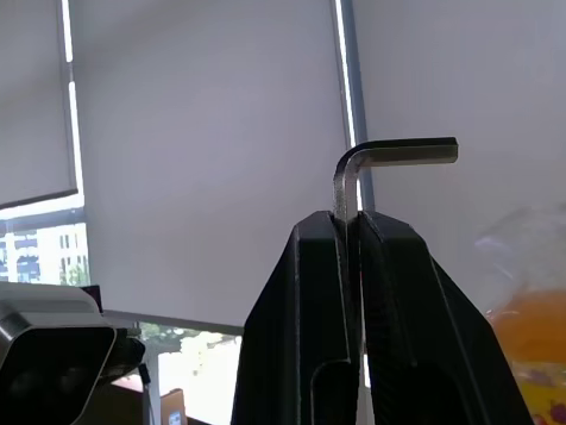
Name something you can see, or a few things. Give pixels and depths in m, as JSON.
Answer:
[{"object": "loose hex key", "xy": [376, 161], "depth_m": 0.098}]

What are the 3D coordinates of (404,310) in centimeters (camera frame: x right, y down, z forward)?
(1.7, 1.4, 6.6)

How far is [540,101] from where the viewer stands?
26.89 inches

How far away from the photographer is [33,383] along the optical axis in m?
0.14

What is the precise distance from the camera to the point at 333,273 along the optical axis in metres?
0.07

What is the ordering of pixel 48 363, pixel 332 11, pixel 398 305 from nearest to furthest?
pixel 398 305
pixel 48 363
pixel 332 11

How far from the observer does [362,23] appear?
858 mm

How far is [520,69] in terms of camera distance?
0.70 meters

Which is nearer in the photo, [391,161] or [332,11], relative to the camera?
[391,161]

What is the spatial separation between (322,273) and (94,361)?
128 mm

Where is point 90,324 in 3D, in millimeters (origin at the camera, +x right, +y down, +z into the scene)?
(-64, 37, 157)

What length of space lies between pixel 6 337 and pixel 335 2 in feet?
2.92

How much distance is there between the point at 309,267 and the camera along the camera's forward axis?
71mm

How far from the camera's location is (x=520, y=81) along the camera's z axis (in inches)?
27.49

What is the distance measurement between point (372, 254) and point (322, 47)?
2.988ft

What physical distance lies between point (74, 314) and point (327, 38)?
0.86 m

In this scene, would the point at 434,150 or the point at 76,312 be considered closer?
the point at 434,150

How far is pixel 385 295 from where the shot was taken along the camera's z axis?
0.07 meters
